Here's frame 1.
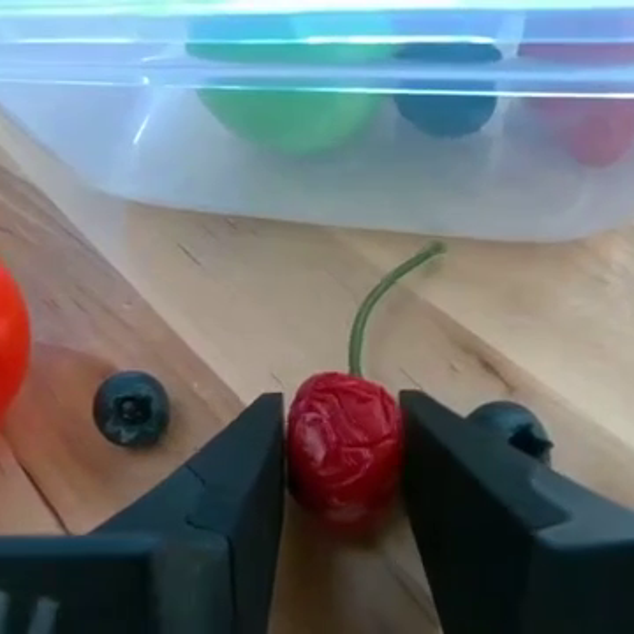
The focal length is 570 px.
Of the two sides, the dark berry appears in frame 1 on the left.
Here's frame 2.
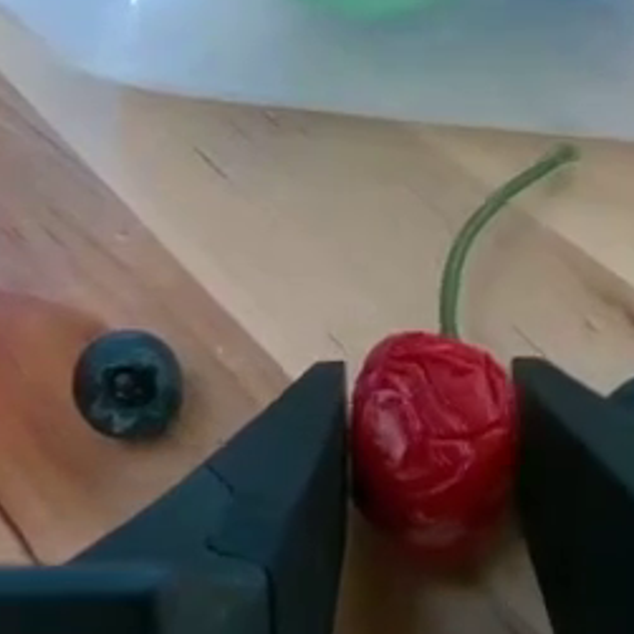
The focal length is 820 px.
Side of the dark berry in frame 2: left.
